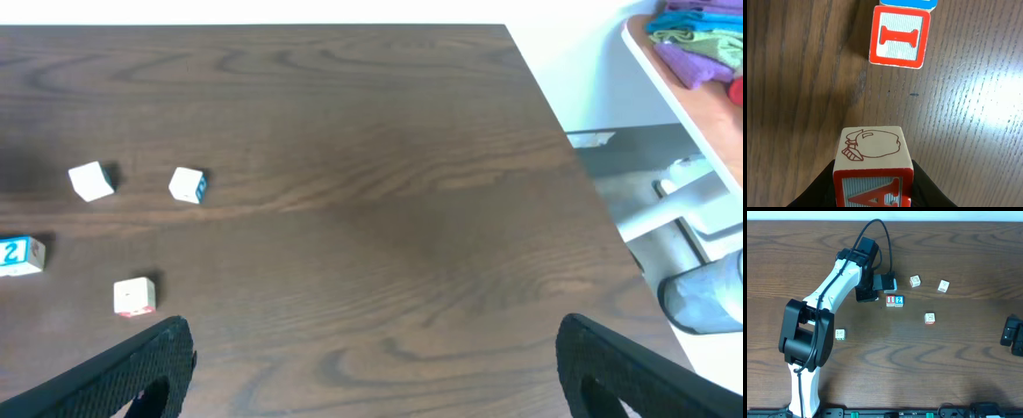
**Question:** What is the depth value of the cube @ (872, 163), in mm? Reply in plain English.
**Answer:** The depth of the cube @ (872, 163) is 72 millimetres.

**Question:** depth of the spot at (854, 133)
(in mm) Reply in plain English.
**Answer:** The camera sees the spot at (854, 133) at a depth of 90 millimetres.

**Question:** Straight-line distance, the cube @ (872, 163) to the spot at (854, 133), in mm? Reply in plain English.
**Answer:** From the cube @ (872, 163) to the spot at (854, 133) it is 22 millimetres.

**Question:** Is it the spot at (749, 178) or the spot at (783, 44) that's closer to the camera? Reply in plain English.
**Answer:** For the spot at (749, 178) versus the spot at (783, 44), closer to the camera is the spot at (783, 44).

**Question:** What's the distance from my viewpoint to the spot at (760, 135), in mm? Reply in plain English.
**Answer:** From the look of it, the spot at (760, 135) is 143 millimetres from the camera.

